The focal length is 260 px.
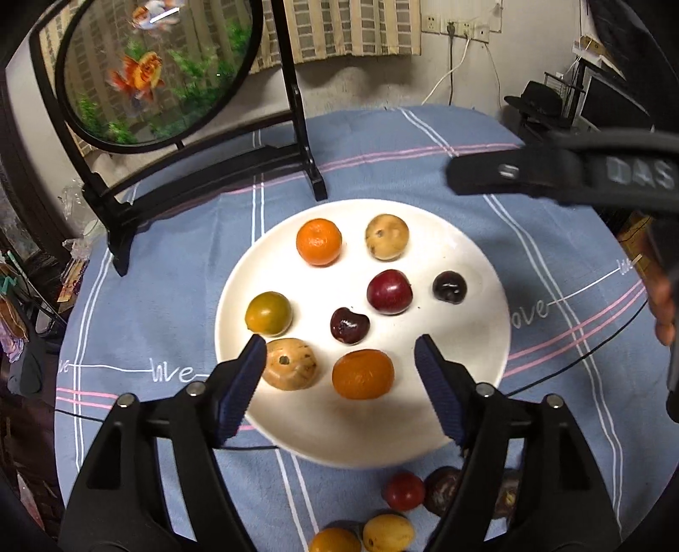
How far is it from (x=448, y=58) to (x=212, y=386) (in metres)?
1.214

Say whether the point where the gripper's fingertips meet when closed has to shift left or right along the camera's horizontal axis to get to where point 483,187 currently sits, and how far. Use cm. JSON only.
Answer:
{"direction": "right", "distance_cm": 5.9}

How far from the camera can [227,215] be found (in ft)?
1.120

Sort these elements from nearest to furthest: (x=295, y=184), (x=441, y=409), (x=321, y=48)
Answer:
1. (x=441, y=409)
2. (x=295, y=184)
3. (x=321, y=48)

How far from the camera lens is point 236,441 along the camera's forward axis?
17.5 cm

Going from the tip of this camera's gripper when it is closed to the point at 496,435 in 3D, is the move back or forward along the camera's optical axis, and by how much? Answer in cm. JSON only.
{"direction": "back", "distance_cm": 7.9}

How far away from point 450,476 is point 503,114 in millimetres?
1440

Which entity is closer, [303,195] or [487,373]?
[487,373]

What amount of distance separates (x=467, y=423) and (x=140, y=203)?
0.470 meters

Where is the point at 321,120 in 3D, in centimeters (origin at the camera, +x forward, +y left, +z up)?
(47.5, 3.7, 30.5)

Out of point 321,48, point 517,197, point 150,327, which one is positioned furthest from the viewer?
point 321,48

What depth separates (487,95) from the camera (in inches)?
33.95

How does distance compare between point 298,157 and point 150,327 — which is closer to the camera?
point 150,327

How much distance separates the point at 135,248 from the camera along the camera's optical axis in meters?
0.333

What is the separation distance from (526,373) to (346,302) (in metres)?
0.187

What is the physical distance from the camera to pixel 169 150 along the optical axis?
0.817 metres

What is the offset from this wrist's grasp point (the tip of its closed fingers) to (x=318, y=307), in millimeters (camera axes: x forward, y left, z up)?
(111, 19, -1)

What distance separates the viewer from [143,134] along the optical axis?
24.3 centimetres

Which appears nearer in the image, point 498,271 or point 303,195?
point 498,271

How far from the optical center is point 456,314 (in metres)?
0.221

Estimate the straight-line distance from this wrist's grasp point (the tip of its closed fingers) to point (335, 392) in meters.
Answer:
0.091

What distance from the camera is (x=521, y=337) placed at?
20.0cm

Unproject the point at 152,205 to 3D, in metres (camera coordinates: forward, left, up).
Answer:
(0.332, 0.300, 0.102)

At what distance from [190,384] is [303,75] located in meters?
1.009

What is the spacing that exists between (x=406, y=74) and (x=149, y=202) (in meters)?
0.987

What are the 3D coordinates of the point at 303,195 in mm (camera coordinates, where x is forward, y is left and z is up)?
(356, 50, 104)

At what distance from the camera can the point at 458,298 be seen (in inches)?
8.48
